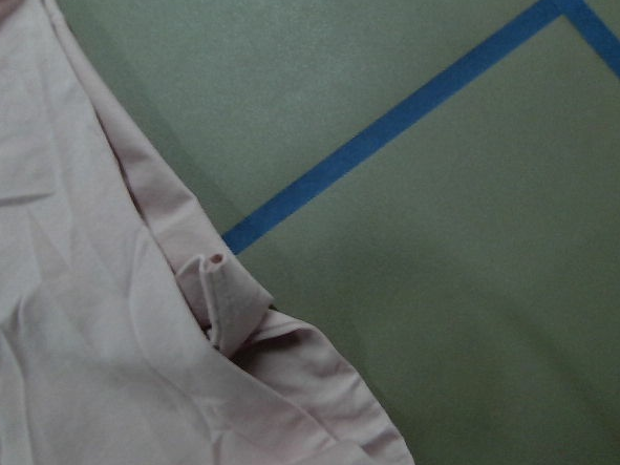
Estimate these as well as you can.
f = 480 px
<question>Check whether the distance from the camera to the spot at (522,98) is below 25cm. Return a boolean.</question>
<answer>true</answer>
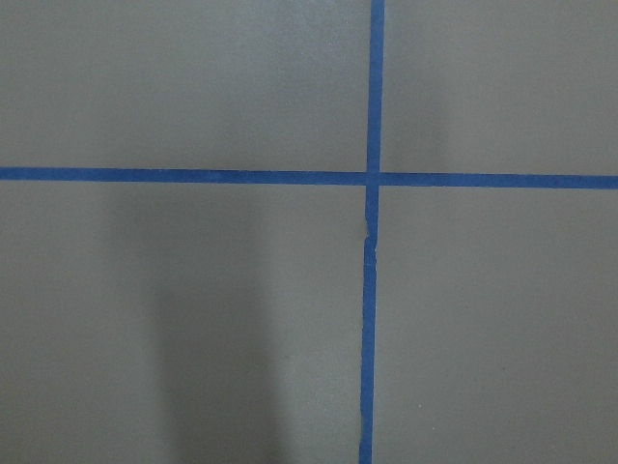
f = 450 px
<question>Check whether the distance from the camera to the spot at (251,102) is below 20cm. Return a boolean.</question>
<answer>false</answer>
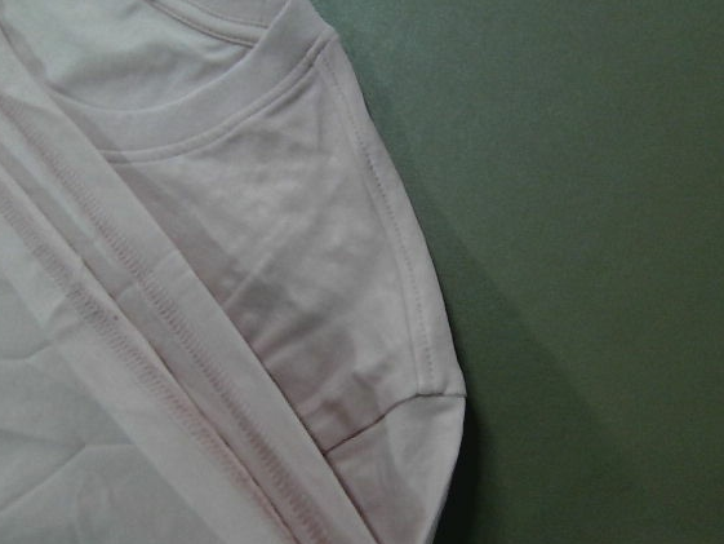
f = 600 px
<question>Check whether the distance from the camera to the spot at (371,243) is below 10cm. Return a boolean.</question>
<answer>false</answer>
